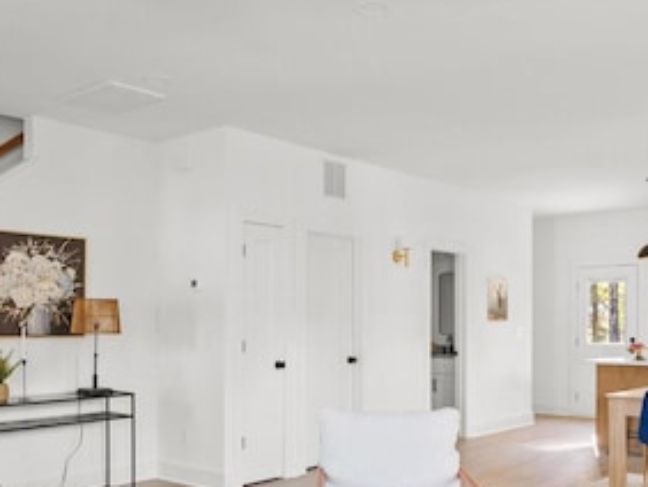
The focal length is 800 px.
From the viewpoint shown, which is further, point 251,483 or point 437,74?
point 251,483

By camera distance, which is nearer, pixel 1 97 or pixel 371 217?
pixel 1 97

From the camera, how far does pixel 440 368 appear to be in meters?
9.02

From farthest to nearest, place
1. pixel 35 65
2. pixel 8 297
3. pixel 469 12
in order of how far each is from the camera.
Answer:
1. pixel 8 297
2. pixel 35 65
3. pixel 469 12

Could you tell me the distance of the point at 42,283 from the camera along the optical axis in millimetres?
5786

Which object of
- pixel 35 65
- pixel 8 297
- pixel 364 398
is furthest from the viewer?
pixel 364 398

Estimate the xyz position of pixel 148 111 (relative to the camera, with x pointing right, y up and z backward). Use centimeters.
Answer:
(-122, 91, -568)

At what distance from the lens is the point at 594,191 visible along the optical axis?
8.90m

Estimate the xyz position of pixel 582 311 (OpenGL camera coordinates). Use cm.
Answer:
(343, -92, -1050)

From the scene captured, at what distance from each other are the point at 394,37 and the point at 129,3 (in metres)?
1.34

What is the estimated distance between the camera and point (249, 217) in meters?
6.15

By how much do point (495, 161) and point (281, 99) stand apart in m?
2.67

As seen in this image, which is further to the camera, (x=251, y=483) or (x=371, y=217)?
(x=371, y=217)

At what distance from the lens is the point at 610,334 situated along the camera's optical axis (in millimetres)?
10219

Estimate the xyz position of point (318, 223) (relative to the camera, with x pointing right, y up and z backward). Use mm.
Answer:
(-46, 149, -6766)

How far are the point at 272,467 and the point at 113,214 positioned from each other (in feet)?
7.68

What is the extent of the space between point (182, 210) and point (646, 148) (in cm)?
388

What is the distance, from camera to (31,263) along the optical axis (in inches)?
226

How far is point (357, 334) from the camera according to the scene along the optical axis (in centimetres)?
707

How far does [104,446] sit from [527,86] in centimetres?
400

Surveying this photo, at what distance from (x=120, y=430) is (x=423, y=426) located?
3151 mm

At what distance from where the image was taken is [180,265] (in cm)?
632

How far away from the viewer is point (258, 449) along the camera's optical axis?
20.0 ft
